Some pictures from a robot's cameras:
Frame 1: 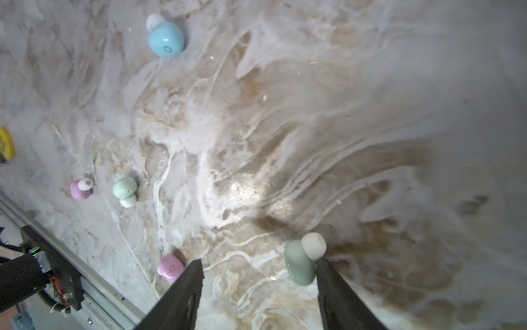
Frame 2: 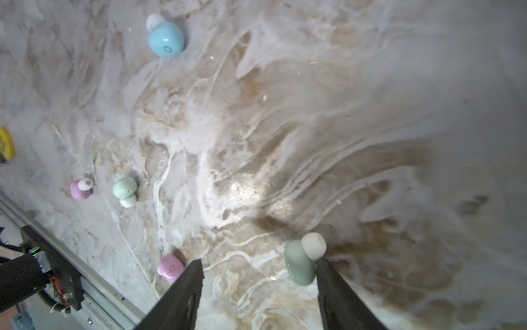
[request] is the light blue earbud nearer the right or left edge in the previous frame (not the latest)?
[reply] Left
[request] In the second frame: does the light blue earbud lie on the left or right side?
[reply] Left
